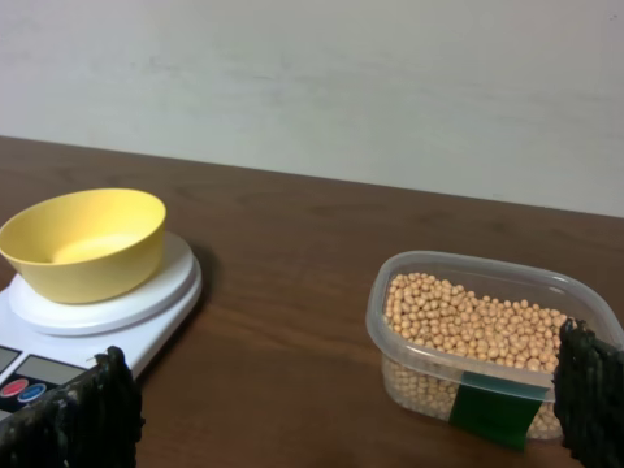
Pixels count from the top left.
**Question:** Does the yellow bowl at <81, 245> fall outside a 30 cm radius around the gripper's fingertips?
**Answer:** Yes.

**Question:** Judging by the image, which way, down or up, should the yellow bowl at <81, 245> go to reach the white scale at <26, 342>?
**Answer:** Down.

**Question:** To line up with the white scale at <26, 342>, should the gripper sidestep left or right?
**Answer:** Left.

